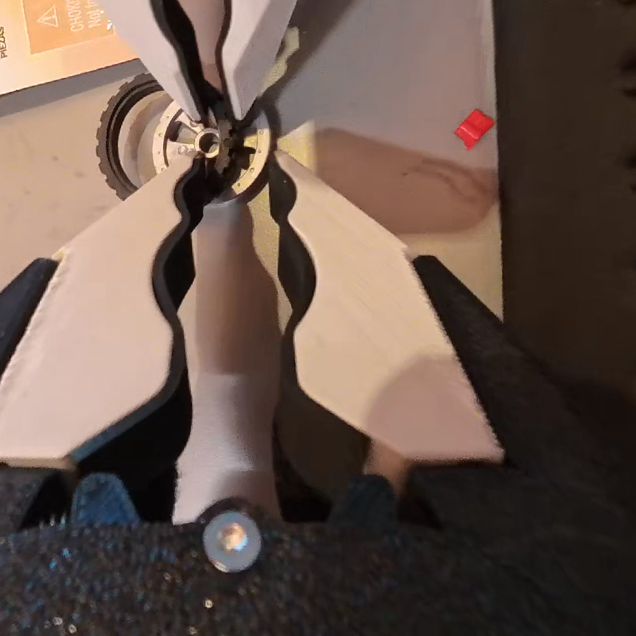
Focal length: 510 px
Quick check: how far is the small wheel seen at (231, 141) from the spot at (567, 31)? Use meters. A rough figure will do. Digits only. 0.09
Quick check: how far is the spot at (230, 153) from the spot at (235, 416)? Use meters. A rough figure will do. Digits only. 0.08
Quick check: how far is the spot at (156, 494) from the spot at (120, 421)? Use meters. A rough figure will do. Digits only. 0.10
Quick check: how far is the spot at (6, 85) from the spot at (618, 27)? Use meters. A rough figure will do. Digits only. 0.18
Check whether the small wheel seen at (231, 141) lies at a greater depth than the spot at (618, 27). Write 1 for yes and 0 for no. 1
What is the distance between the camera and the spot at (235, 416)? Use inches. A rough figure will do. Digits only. 6
